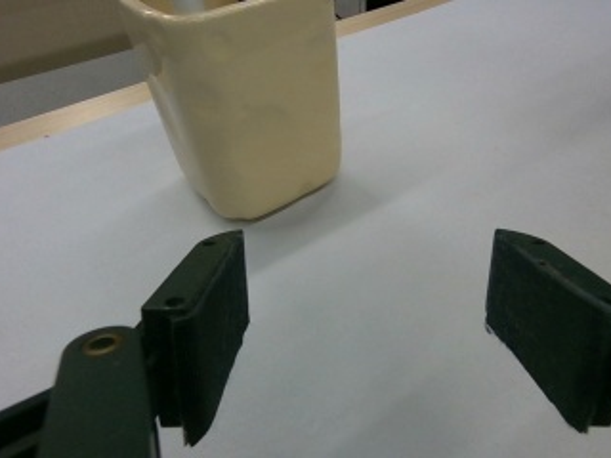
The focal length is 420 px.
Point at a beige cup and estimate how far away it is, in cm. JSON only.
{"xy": [239, 58], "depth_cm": 16.9}
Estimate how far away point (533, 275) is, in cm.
8.3
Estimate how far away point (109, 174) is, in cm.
28.1
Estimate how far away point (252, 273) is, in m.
0.21
